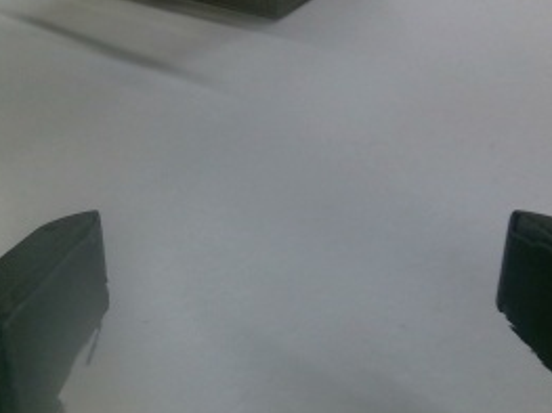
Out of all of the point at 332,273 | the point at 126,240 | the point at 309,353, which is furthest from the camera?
the point at 126,240

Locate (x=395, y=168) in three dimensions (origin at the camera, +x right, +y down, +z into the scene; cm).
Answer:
(5.2, -1.7, 20.1)

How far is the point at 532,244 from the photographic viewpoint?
0.081 meters

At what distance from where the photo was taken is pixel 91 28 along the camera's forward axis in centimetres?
34.2

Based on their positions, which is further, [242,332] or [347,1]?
[347,1]

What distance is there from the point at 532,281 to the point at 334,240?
0.318 feet

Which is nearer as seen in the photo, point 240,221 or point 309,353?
point 309,353

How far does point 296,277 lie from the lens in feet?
0.546

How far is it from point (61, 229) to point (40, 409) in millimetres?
31

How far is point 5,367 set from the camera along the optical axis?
6.0 centimetres

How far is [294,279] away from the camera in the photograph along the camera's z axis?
0.166 metres

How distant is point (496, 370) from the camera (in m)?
0.137

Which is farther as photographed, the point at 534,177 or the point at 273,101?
the point at 273,101

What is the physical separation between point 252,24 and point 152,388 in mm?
255

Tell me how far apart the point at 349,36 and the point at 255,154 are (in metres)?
0.124

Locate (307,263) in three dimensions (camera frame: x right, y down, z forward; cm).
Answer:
(1.2, 2.1, 17.0)

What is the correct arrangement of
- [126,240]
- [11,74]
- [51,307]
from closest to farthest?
[51,307], [126,240], [11,74]

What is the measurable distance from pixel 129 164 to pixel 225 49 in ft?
0.383

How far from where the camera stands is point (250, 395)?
5.46 inches

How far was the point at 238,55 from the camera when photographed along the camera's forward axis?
0.941ft

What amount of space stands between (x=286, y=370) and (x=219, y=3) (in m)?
0.289

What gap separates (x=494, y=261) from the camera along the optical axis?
0.536 ft

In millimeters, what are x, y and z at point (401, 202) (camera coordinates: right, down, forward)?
(51, -2, 187)
